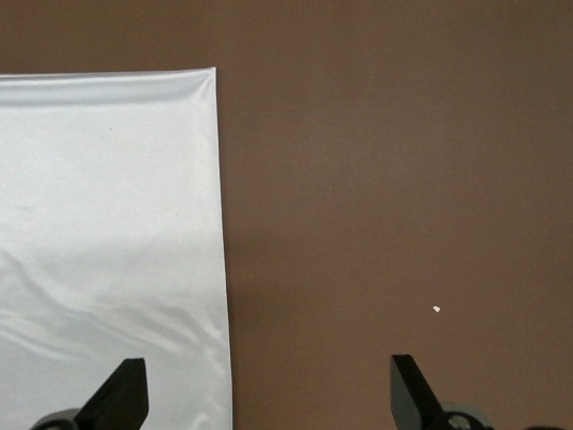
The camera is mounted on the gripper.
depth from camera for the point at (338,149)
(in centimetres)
58.6 centimeters

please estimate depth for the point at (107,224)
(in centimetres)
58.8 centimeters

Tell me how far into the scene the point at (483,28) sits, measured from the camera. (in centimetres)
57.8 centimeters

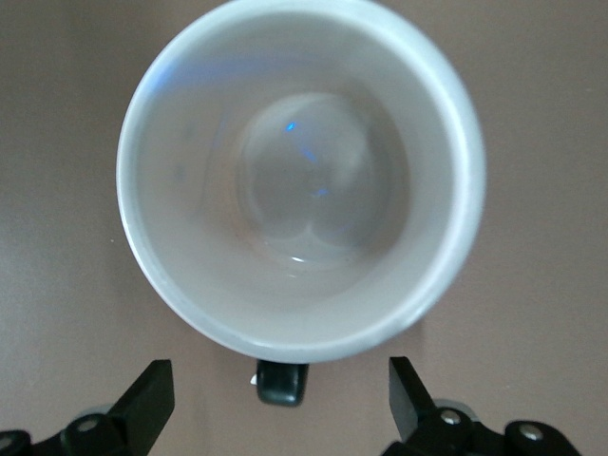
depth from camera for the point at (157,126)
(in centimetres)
10.5 centimeters

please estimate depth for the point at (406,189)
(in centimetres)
17.0 centimeters

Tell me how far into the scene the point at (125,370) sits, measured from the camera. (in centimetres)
19.7 centimeters

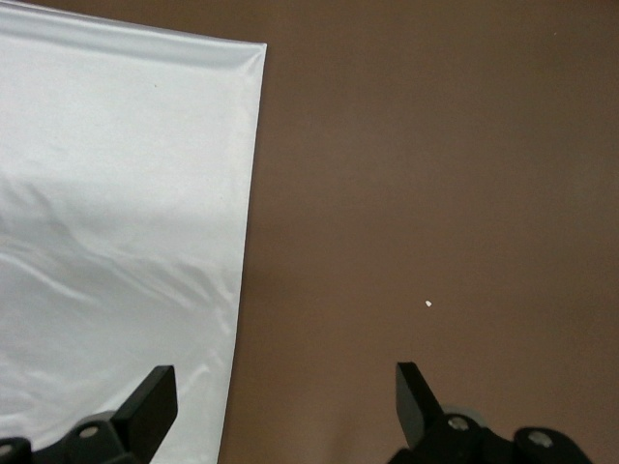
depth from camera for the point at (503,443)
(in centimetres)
10.3 centimeters

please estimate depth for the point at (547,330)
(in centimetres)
62.8 centimeters

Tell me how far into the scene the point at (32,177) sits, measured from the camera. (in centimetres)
53.2 centimeters

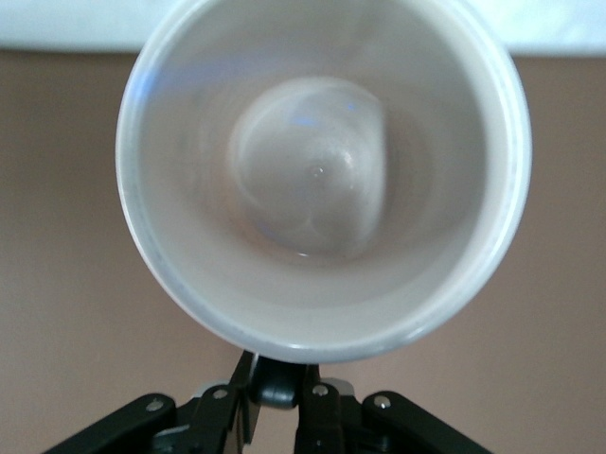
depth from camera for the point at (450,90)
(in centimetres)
10.0 centimeters

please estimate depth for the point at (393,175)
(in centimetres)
15.6 centimeters

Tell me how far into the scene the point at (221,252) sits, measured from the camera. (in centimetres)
12.4 centimeters

